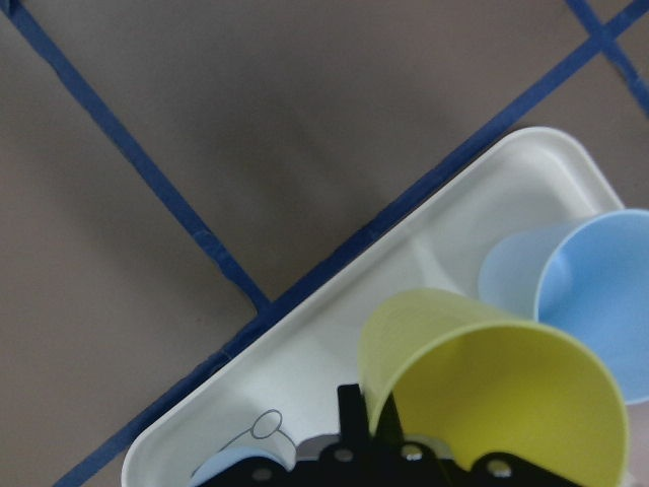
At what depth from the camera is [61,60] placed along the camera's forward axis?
0.784 feet

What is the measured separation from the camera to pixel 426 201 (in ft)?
0.829

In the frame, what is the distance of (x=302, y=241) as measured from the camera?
25.5 centimetres

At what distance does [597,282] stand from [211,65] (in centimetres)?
22.7

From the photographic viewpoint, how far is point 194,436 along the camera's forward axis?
0.821 ft

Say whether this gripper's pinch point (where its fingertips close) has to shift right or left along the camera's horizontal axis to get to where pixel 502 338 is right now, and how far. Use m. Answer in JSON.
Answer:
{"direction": "right", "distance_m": 0.058}

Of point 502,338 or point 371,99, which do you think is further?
point 371,99

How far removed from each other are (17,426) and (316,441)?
206 mm

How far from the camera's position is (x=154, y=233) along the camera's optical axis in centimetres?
24.8

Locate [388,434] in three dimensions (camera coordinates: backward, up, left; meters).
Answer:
(-0.125, -0.050, -0.016)

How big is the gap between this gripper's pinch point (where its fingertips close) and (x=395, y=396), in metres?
0.064

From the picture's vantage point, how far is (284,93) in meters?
0.250

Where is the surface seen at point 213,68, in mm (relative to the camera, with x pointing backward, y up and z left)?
(-246, 93, 60)

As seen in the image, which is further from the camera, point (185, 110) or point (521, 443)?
point (185, 110)

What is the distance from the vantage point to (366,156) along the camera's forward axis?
256 millimetres

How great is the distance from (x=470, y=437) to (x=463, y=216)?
115mm

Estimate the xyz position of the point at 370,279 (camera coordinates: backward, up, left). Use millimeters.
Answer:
(-255, -19, -24)

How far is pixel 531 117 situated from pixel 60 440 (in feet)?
1.018

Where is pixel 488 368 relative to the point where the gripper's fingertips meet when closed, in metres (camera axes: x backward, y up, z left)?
(-0.043, 0.004, -0.057)

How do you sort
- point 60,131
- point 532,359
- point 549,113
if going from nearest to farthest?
point 532,359 < point 60,131 < point 549,113

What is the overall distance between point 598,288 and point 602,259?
17 millimetres

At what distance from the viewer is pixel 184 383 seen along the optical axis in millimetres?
252

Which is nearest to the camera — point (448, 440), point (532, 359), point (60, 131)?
point (532, 359)

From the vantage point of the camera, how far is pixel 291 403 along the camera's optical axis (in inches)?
10.04

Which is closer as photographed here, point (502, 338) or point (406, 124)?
point (502, 338)

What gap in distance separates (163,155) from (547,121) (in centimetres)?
21.2

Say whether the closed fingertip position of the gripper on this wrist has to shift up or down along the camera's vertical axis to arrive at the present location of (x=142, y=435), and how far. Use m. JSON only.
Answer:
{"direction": "down", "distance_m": 0.040}
